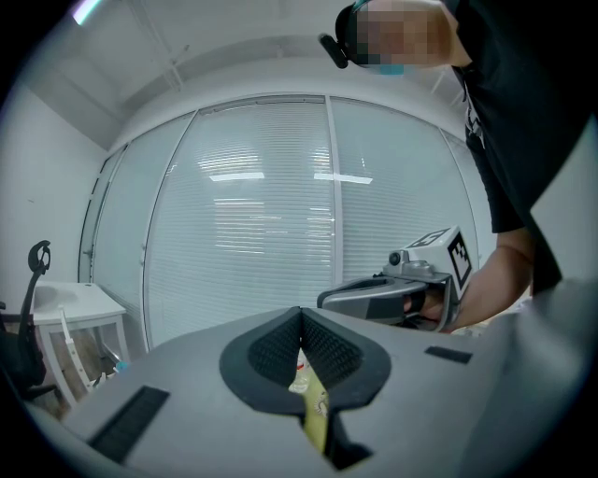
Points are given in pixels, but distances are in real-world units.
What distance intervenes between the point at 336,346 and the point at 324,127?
1.061 m

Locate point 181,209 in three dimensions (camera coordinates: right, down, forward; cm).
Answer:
(-69.3, -17.4, 68.2)

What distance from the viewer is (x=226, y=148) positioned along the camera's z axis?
756 millimetres

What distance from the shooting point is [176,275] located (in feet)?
2.024

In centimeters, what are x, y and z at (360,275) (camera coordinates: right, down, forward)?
(28.1, 17.1, 61.1)

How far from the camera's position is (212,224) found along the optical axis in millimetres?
664

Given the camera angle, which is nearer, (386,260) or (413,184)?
(386,260)

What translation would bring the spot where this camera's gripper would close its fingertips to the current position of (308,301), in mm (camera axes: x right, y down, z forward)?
(34, 223, 485)

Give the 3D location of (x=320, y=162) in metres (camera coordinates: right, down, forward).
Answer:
(0.114, -0.419, 0.716)

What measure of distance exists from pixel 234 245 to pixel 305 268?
0.357 meters

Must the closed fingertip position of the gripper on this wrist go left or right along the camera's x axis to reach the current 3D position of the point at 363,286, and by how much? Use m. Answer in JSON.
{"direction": "right", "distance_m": 0.074}

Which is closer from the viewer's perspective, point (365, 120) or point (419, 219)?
point (419, 219)

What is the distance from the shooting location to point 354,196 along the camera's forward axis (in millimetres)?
681

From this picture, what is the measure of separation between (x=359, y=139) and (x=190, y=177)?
110.0cm

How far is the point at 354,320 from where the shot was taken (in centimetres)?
8.0

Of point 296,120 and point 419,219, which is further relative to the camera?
point 296,120

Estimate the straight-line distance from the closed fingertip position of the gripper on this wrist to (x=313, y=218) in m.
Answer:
0.573

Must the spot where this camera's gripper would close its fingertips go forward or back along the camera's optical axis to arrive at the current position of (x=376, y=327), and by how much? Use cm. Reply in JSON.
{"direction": "back", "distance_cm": 4.4}

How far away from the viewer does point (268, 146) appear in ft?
2.451

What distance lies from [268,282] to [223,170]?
2.243 feet

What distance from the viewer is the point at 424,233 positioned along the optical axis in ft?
2.087

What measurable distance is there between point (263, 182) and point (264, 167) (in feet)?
0.326

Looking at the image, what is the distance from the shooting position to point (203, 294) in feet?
1.978

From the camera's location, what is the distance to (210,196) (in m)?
0.694

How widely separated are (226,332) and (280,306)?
0.589 metres

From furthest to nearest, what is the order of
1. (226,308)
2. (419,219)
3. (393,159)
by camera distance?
(393,159), (419,219), (226,308)

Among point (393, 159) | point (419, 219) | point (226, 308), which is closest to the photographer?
point (226, 308)
